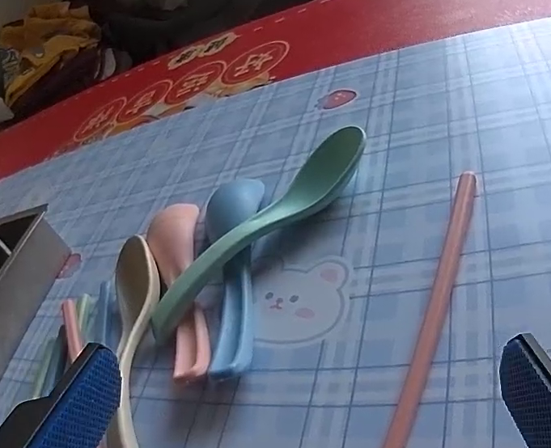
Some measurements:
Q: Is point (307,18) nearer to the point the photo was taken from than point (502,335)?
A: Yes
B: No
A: B
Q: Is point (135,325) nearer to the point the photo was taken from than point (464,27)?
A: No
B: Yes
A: B
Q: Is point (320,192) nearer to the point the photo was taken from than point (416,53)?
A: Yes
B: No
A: A
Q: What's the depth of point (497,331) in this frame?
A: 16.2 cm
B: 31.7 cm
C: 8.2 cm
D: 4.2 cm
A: A
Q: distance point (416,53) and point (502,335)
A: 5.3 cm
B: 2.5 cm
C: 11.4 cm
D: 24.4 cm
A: D
